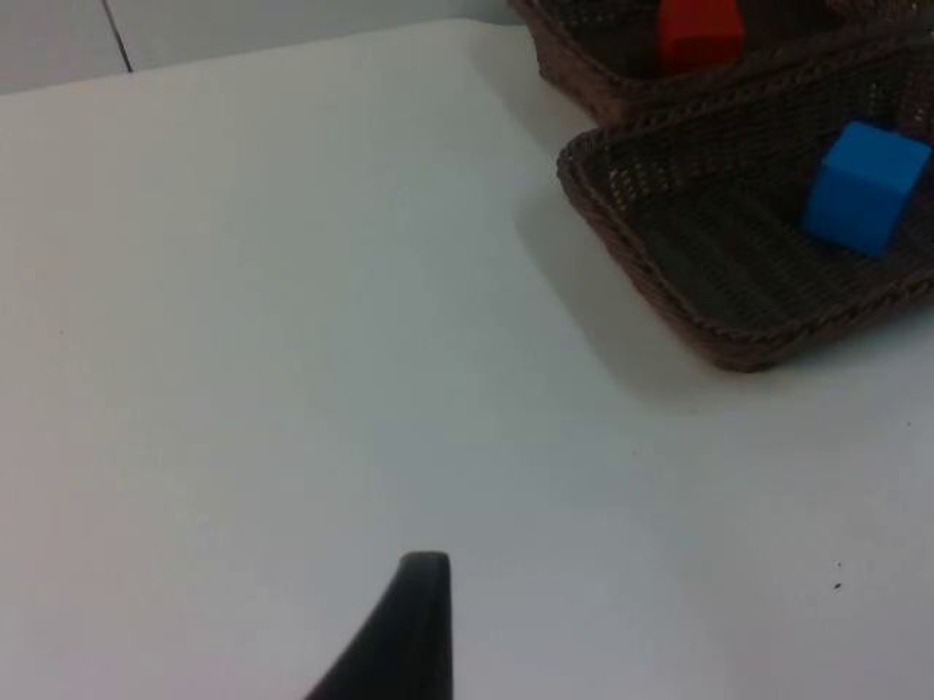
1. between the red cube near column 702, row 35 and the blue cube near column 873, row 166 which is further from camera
Looks like the red cube.
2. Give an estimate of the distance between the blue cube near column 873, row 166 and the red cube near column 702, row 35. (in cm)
Estimated: 15.5 cm.
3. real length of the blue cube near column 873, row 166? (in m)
Probably 0.068 m.
